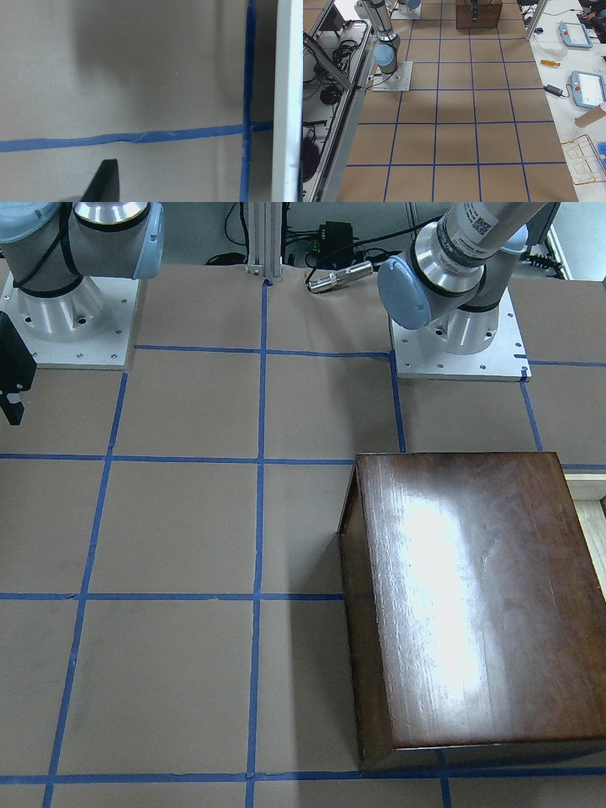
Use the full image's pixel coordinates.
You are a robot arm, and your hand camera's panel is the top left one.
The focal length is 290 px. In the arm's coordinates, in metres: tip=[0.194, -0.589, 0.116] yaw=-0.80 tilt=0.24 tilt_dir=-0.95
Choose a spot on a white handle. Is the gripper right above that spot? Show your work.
White handle: at (290, 96)
Going straight down, the gripper lands at: (164, 103)
Error right in the picture ≈ 0.044 m
Error up in the picture ≈ 0.038 m
Picture right, in the arm's axes = (cos(yaw), sin(yaw)) = (cos(-0.80), sin(-0.80)) = (0.697, -0.717)
Picture up, in the arm's axes = (-sin(yaw), cos(yaw)) = (0.717, 0.697)
Move = error right × picture right + error up × picture up = 0.044 × (0.697, -0.717) + 0.038 × (0.717, 0.697) = (0.058, -0.005) m
Goal = tip + move = (0.194, -0.589) + (0.058, -0.005) = (0.252, -0.594) m
Length of the move = √(0.058² + (-0.005)²) = 0.058 m
Lined up (within 0.02 m)? 0.058 ≥ 0.02, so no
